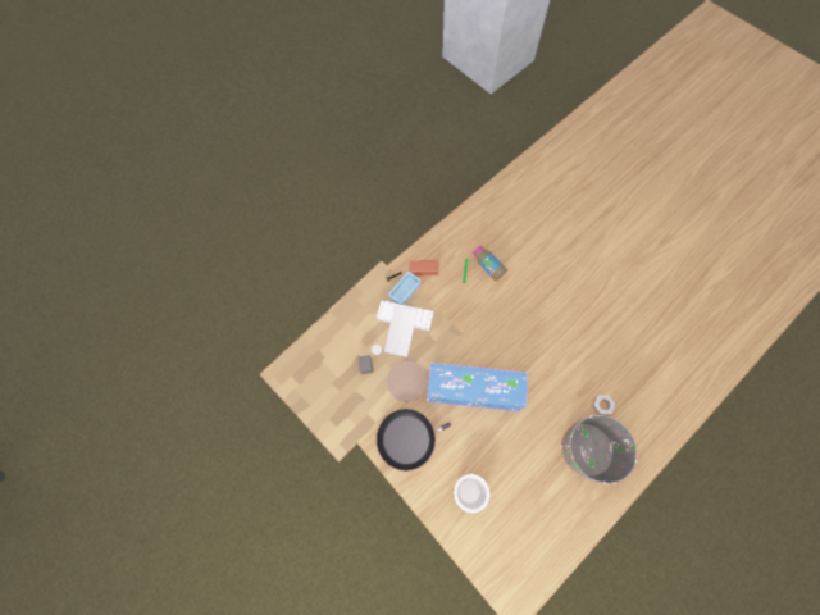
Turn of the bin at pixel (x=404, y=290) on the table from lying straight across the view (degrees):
52
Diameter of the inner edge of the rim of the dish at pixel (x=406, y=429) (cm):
12.6
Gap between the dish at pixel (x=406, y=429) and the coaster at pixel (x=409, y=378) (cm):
2.3
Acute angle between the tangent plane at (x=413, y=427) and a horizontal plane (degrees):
0
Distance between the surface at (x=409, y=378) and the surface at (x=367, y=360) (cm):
10.5
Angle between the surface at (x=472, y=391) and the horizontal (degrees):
0
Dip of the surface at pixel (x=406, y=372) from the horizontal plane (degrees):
0
